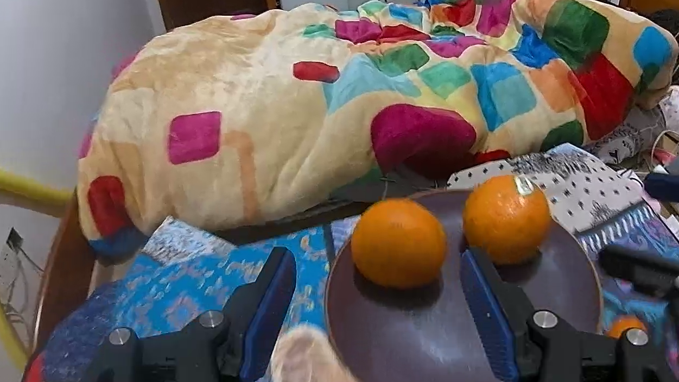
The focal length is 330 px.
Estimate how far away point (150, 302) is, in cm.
21.9
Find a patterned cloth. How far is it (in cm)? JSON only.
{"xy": [232, 123], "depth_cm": 45.1}
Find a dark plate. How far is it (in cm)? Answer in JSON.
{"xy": [412, 346], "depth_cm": 19.3}
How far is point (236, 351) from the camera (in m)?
0.065
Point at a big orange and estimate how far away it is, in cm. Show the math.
Position in the image: (398, 240)
Edge pixels: (350, 243), (446, 243)
Apparent size = 446 - 350 = 96 px
True size ≈ 6.3 cm
Depth = focal length × true size / apparent size = 330 × 6.3 / 96 = 21.7 cm
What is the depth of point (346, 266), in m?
0.232
